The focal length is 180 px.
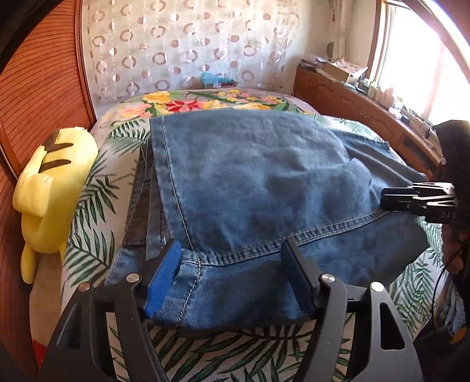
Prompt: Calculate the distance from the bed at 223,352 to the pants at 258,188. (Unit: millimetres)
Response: 133 mm

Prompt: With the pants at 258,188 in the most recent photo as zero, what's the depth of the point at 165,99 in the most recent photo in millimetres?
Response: 825 mm

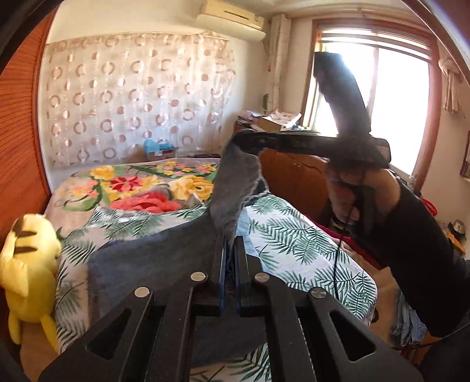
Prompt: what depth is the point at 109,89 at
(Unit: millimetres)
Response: 1272 mm

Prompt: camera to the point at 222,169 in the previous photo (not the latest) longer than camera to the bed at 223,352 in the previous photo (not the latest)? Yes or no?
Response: yes

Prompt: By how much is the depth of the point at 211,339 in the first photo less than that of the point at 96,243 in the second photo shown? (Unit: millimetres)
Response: 214 mm

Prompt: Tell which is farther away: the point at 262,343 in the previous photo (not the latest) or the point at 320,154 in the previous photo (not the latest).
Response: the point at 320,154 in the previous photo (not the latest)

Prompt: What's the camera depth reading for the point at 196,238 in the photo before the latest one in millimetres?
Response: 122 mm

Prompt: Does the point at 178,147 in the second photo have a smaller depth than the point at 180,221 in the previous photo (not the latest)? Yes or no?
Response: no

